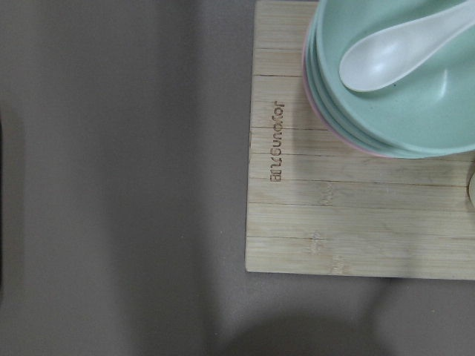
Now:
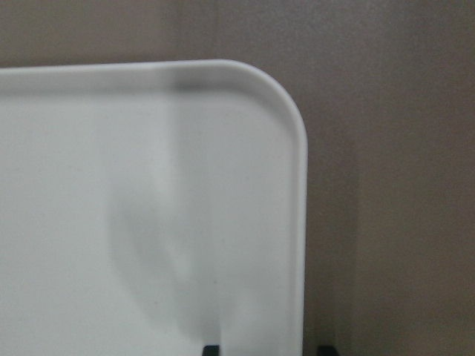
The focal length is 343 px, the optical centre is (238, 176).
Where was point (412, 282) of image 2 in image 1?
[48, 182]
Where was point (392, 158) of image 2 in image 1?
[39, 128]
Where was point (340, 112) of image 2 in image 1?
[18, 107]
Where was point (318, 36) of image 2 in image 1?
[8, 74]
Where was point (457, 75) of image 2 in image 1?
[62, 95]
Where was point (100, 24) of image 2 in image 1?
out of view
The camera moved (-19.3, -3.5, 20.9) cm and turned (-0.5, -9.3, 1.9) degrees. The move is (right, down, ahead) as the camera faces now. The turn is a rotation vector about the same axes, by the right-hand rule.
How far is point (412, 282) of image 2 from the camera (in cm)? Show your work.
Same point in image 1: (48, 182)
Lens distortion: small
With the camera's turn undone = (48, 182) rotated by (0.5, 9.3, -1.9) degrees = (116, 184)
Parallax in x = 116 - 412 = -296 px
Pixels from centre = 116 - 238 = -122 px
Depth = (focal length * move right - pixels from centre * move ahead) / parallax = (343 * (-19.3) - (-122) * 20.9) / (-296) = (-6619.9 - (-2549.8)) / (-296) = -4070.1 / (-296) = 13.8 cm
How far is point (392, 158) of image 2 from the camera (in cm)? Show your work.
Same point in image 1: (39, 128)
Lens distortion: small
With the camera's turn undone = (39, 128) rotated by (0.5, 9.3, -1.9) degrees = (106, 134)
Parallax in x = 106 - 392 = -286 px
Pixels from centre = 106 - 238 = -132 px
Depth = (focal length * move right - pixels from centre * move ahead) / parallax = (343 * (-19.3) - (-132) * 20.9) / (-286) = (-6619.9 - (-2758.8)) / (-286) = -3861.1 / (-286) = 13.5 cm
